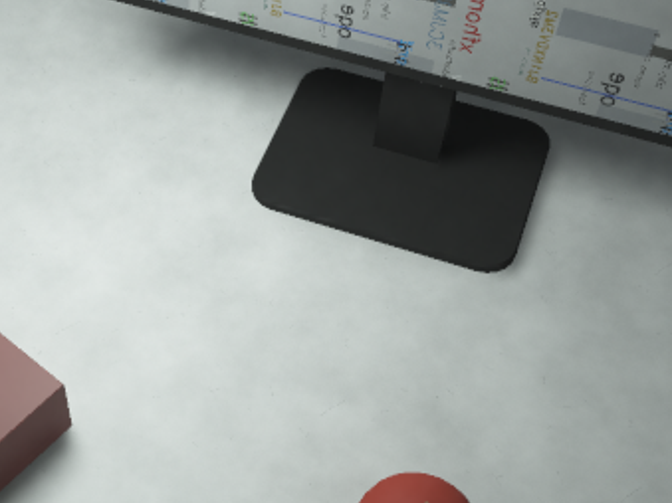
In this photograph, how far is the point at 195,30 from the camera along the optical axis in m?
1.080

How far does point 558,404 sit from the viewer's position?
865mm

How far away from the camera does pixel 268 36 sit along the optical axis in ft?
3.031

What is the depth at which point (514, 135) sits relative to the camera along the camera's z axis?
101.5 cm

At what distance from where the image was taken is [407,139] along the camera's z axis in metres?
0.977

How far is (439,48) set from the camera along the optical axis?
883mm

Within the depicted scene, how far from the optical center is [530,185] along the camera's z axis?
0.982 metres

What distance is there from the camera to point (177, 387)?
84.4 centimetres
